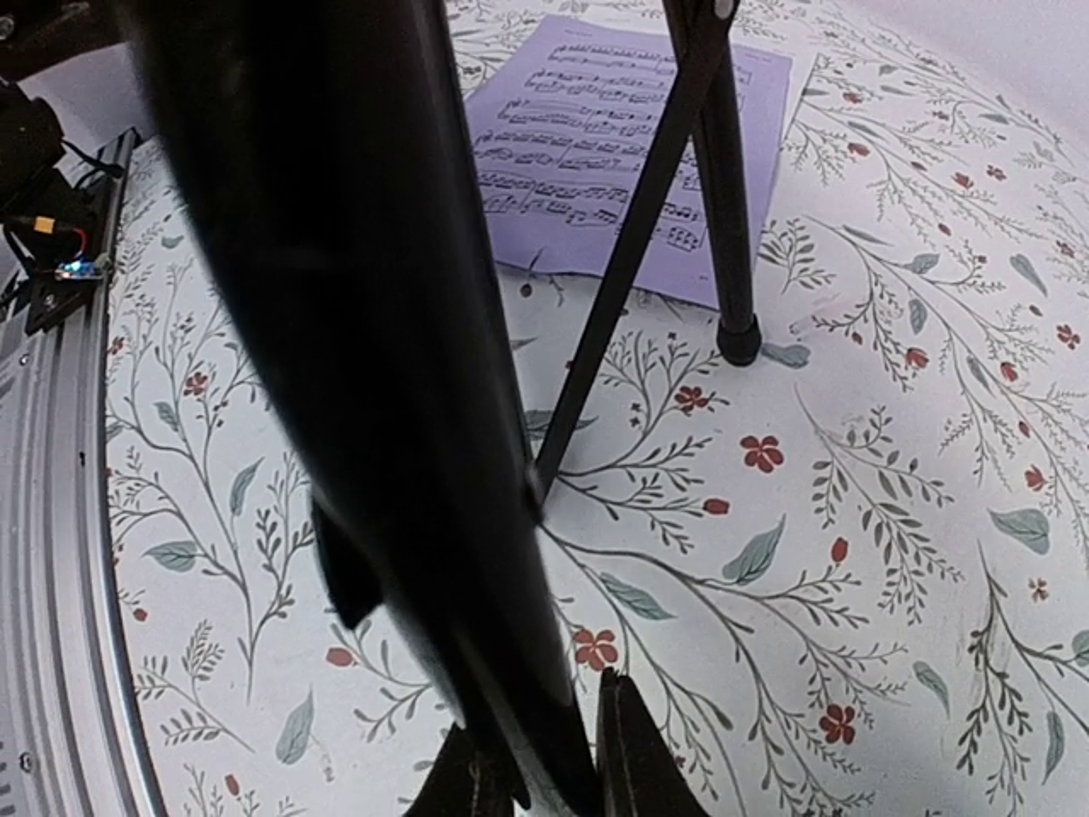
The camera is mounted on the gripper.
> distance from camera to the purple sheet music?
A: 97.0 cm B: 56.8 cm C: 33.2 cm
C
